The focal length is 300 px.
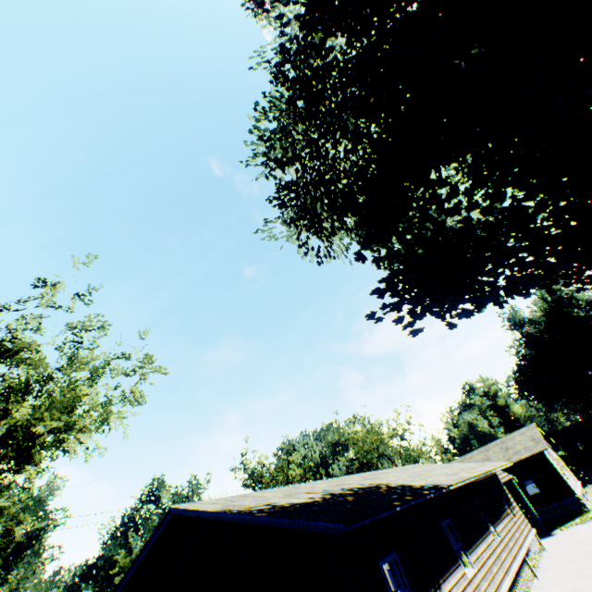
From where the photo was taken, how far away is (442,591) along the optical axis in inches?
345

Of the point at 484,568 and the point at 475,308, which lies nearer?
the point at 475,308

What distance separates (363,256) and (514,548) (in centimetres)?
1643

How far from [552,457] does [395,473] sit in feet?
71.7

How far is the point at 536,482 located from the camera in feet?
82.2

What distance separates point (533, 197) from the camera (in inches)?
318

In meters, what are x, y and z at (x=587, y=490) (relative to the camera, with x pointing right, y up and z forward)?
(30.44, -20.31, 30.88)

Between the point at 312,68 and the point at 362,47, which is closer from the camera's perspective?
the point at 362,47

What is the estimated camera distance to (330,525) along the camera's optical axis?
6.12 meters

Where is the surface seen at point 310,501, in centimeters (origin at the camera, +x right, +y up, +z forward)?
(43, -617, 887)

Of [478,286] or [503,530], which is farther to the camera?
[503,530]

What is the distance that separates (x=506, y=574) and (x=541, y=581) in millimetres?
3720

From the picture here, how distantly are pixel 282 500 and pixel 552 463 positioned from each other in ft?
91.1

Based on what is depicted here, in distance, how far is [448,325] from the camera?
12.0 meters

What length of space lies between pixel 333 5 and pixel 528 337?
83905 millimetres

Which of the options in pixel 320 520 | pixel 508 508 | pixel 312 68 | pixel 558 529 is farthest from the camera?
pixel 558 529

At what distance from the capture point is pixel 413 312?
39.9 feet

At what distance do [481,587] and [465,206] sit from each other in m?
13.0

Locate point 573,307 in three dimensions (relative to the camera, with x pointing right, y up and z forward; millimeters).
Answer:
(55199, -2296, 58781)

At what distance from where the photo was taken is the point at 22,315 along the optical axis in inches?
474

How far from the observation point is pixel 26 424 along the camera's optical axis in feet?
46.8

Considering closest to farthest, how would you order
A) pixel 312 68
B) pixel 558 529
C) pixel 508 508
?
pixel 312 68, pixel 508 508, pixel 558 529

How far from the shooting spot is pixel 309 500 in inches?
356
